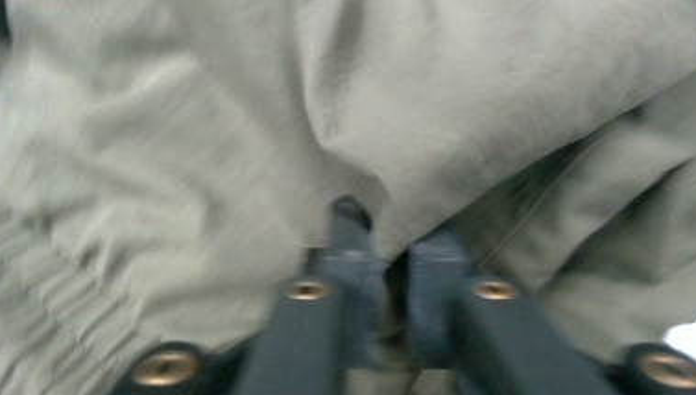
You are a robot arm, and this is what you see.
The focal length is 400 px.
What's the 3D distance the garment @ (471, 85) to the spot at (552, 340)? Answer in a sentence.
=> A string stretched from the garment @ (471, 85) to the spot at (552, 340) would measure 54 mm.
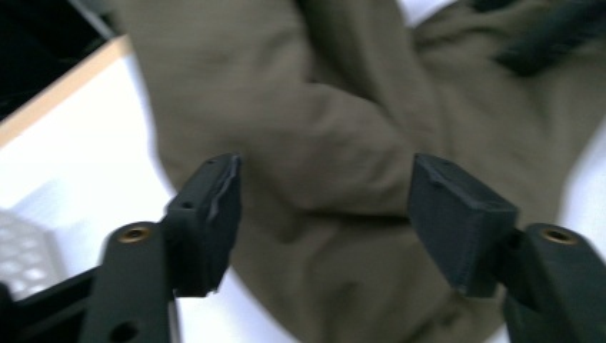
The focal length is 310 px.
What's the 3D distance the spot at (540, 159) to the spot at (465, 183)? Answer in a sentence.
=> A string stretched from the spot at (540, 159) to the spot at (465, 183) would measure 121 mm.
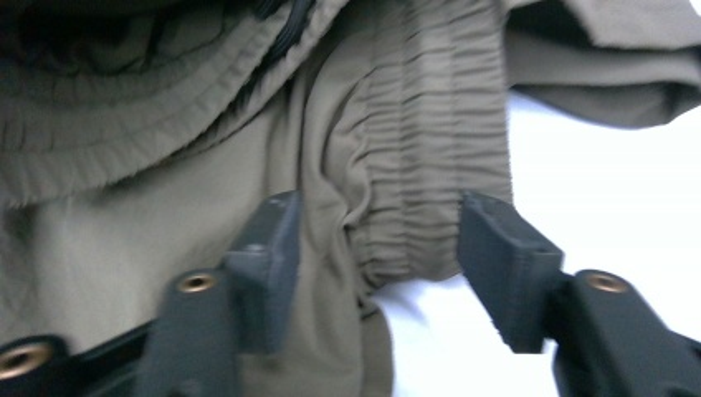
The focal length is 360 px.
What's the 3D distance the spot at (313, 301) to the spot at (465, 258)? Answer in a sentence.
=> A string stretched from the spot at (313, 301) to the spot at (465, 258) would measure 47 mm.
